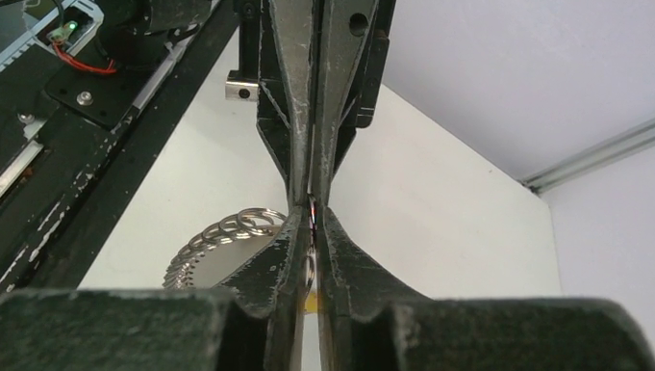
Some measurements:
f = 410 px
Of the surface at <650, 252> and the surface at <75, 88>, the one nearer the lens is the surface at <75, 88>.
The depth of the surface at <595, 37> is 25.1 in.
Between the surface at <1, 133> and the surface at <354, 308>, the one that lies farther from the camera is the surface at <1, 133>.
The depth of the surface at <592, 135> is 31.1 in.
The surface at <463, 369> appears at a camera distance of 1.2 in.
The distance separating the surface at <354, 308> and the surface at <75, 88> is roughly 16.9 in.
